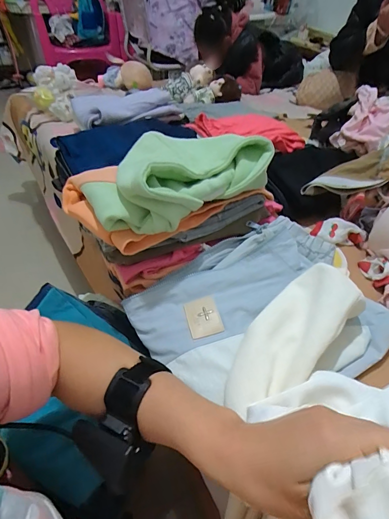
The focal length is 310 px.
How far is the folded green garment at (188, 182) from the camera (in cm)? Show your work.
Opposite edges: (98, 221), (270, 141)
True size ≈ 31.4 cm
Size in pixels = sqrt((270 - 98)^2 + (221 - 141)^2) = 190 px
Depth = focal length * true size / size in pixels = 310 * 31.4 / 190 = 51.2 cm
